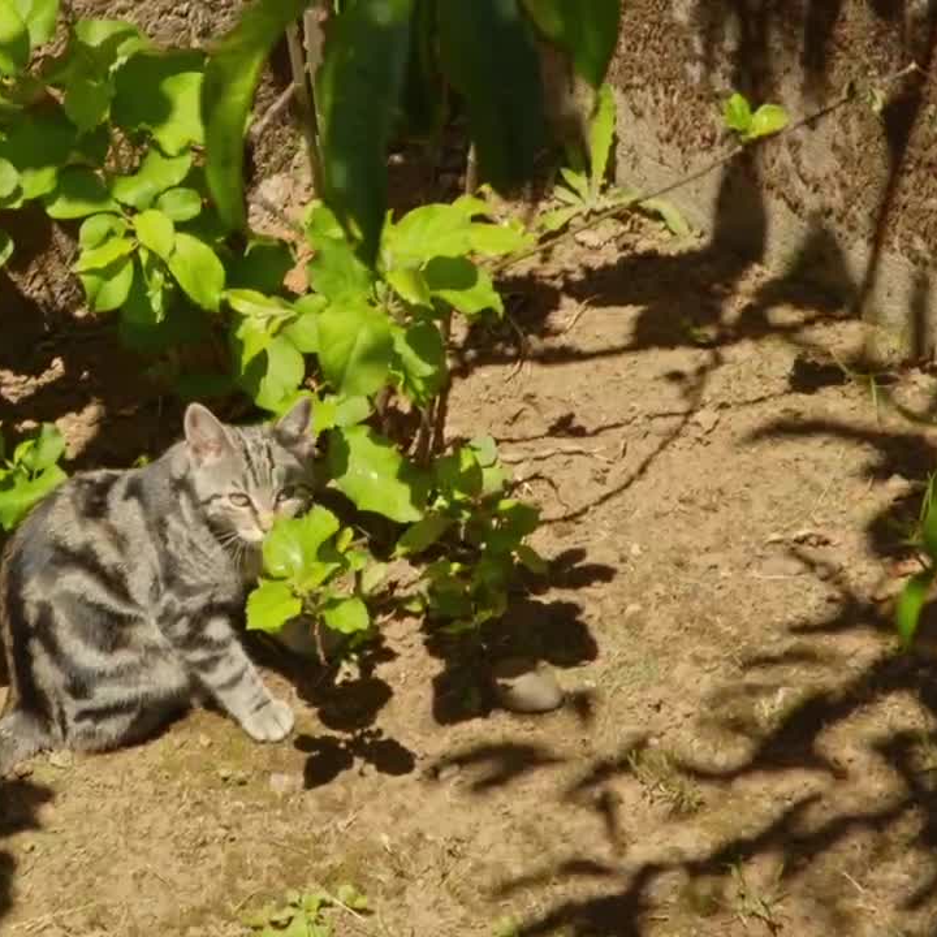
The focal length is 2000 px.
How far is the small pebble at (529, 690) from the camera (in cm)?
512.1
